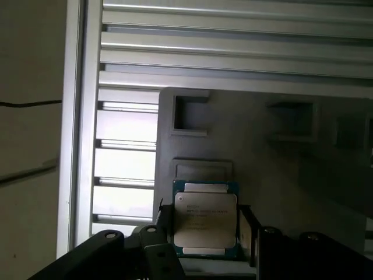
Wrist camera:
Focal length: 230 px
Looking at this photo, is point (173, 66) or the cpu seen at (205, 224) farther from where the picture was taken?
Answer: point (173, 66)
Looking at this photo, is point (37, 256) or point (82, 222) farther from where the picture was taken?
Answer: point (37, 256)
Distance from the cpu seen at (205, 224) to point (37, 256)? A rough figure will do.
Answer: 1294 mm
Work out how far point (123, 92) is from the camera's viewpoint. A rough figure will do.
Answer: 237 mm
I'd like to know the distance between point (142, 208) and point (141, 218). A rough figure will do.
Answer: 11 mm
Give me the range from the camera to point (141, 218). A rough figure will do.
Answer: 242 mm
